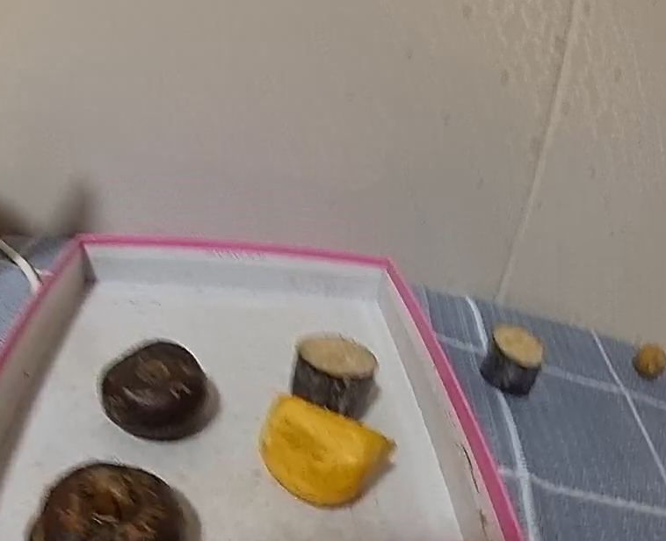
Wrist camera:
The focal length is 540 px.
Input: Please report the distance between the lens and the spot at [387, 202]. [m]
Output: Around 0.372 m.
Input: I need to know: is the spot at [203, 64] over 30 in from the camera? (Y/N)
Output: N
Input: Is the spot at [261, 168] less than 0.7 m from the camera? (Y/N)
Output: Y
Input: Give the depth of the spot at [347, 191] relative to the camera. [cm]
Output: About 36.9 cm.
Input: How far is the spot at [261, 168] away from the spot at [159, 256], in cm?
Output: Roughly 9.7 cm.
